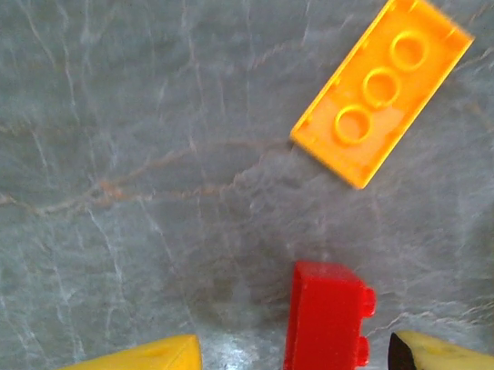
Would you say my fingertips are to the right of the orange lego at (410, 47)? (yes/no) No.
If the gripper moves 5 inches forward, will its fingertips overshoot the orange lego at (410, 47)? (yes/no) Yes.
